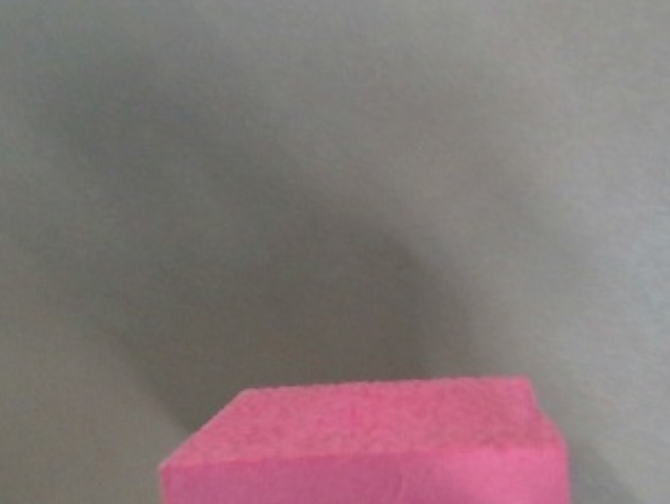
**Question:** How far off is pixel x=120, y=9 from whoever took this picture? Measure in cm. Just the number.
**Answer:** 25.1

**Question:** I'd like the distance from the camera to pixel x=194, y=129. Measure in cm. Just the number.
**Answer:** 24.8

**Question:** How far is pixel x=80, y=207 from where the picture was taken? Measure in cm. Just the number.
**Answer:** 25.6

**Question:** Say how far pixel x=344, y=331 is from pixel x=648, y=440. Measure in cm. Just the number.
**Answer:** 8.9

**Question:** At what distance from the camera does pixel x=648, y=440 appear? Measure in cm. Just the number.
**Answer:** 22.6

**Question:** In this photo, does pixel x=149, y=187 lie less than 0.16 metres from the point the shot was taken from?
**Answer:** no

